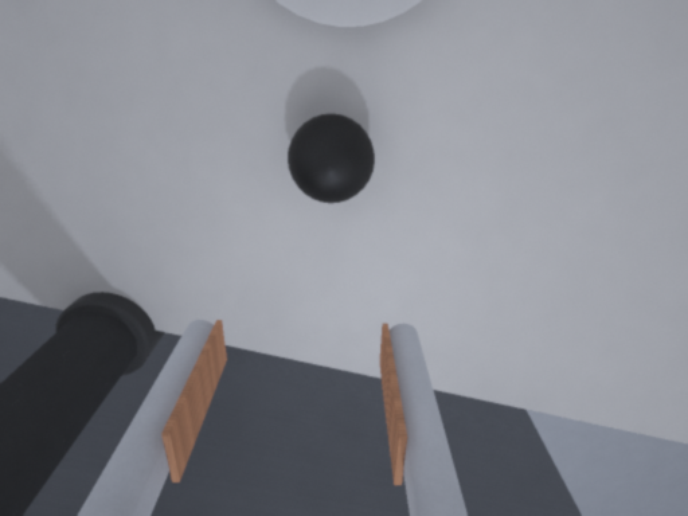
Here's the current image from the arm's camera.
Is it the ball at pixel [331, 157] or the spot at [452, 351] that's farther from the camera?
the spot at [452, 351]
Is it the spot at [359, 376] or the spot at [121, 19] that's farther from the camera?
the spot at [359, 376]
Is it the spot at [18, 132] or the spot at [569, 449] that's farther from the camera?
the spot at [569, 449]
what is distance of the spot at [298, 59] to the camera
approximately 32.3 cm
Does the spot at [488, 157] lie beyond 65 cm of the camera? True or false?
false
